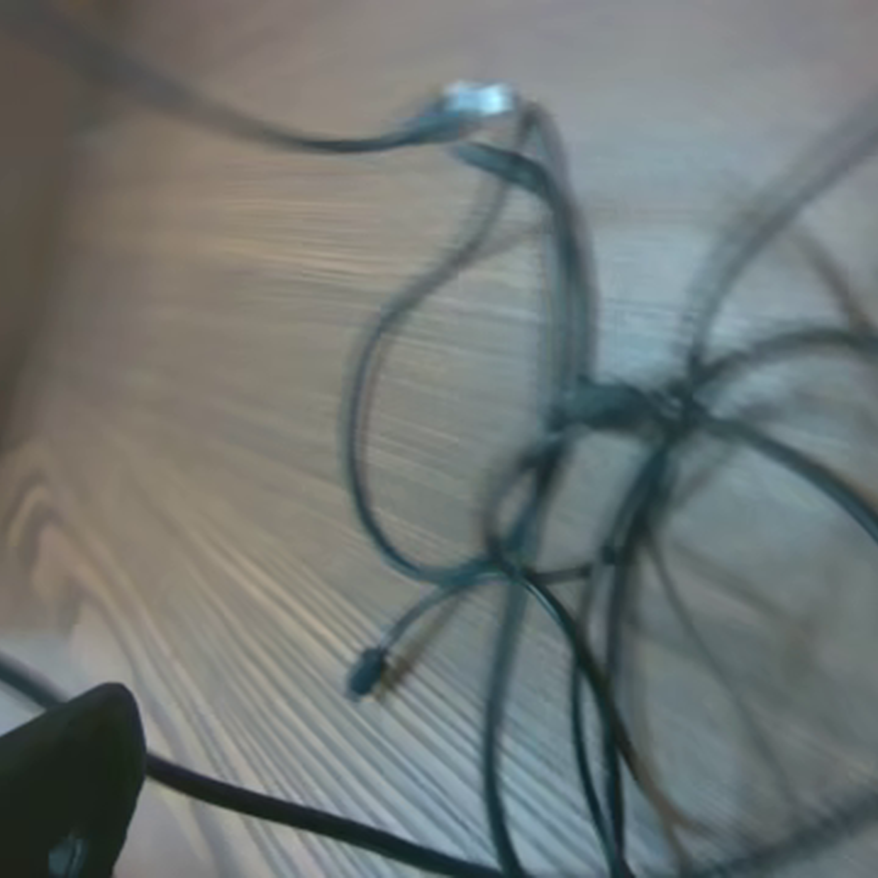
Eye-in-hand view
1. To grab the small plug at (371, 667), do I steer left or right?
Left.
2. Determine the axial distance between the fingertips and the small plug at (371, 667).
About 6.0 inches.
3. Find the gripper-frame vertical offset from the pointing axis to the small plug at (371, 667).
Down: 4.8 inches.
